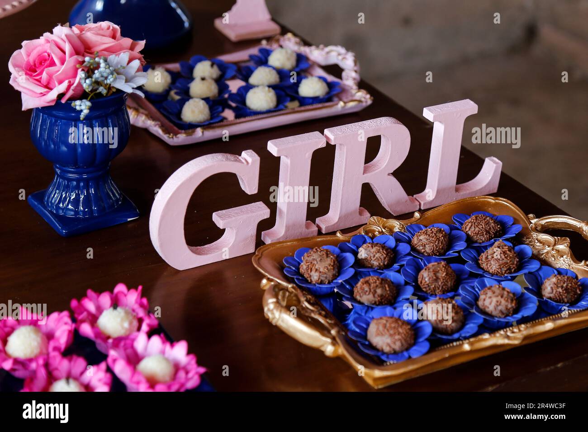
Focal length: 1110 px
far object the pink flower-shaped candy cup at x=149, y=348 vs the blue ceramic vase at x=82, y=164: blue ceramic vase
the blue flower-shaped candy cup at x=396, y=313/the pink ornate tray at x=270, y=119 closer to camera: blue flower-shaped candy cup
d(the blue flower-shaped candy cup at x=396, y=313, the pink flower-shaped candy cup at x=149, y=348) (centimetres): 17.8
